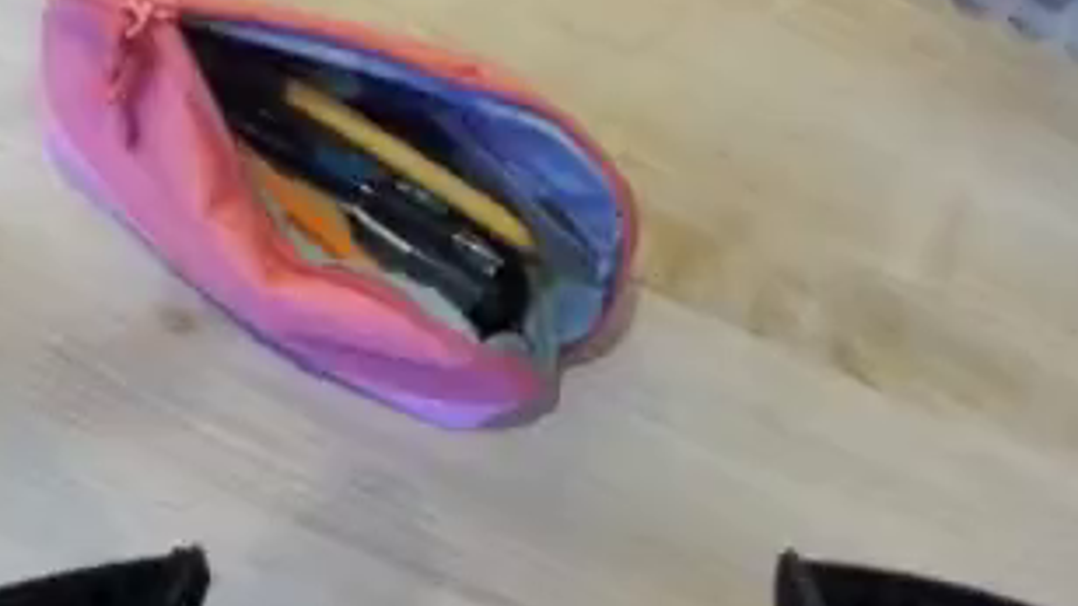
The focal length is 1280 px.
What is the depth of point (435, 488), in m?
0.468
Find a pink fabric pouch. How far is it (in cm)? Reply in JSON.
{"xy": [148, 148], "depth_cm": 43.4}
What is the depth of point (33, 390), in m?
0.468
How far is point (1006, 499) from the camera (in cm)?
47.9
